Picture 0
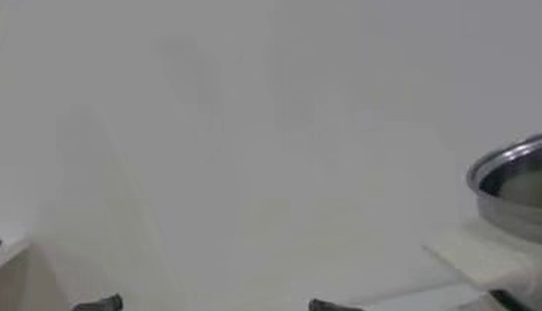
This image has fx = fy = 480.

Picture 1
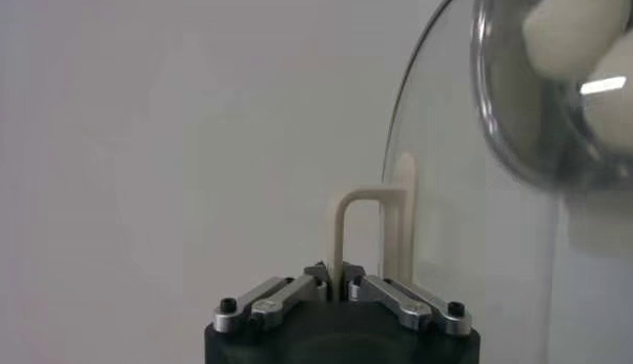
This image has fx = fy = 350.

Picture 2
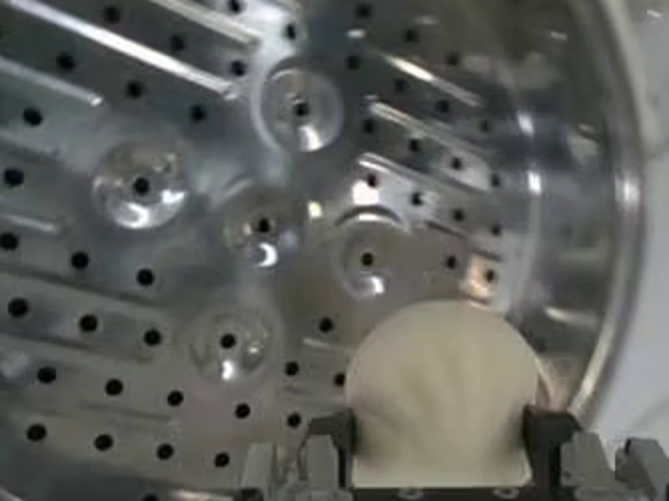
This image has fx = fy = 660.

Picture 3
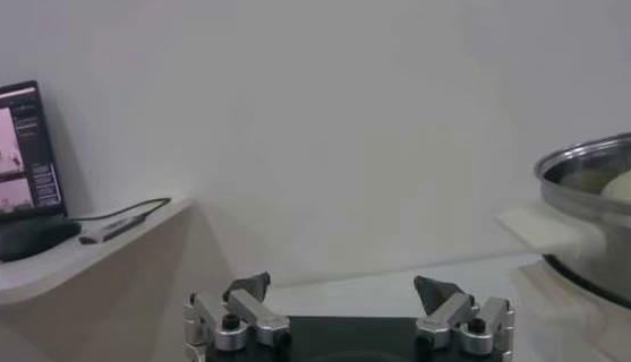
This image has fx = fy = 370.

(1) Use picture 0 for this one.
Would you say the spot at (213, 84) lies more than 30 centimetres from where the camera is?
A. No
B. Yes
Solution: B
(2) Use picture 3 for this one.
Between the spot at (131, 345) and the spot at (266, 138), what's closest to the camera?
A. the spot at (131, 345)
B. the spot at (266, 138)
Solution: B
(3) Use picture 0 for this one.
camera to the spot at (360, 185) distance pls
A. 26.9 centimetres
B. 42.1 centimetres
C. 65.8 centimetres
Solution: C
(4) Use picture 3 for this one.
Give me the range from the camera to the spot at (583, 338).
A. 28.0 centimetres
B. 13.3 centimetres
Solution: A
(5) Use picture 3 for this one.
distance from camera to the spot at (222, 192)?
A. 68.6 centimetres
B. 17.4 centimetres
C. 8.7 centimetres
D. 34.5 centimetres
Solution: A
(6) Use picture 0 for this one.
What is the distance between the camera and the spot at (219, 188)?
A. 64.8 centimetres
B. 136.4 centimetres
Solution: A
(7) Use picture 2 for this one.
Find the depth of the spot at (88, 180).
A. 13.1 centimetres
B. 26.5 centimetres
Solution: B
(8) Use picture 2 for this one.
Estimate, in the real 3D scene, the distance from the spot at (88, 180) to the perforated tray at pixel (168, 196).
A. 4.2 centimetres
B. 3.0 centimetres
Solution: B
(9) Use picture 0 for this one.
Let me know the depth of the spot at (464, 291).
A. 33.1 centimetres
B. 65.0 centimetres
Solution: B
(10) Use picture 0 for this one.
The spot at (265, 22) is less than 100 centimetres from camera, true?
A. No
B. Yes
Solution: B
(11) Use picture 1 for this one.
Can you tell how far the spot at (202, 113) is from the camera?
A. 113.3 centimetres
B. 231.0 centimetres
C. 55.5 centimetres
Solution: C
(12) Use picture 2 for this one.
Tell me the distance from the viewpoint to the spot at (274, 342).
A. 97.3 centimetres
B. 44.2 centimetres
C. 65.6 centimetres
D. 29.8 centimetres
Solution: D
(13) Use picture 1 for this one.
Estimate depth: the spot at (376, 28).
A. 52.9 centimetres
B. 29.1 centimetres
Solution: A
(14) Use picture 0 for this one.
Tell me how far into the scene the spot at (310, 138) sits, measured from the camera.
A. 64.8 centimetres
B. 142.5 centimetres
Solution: A
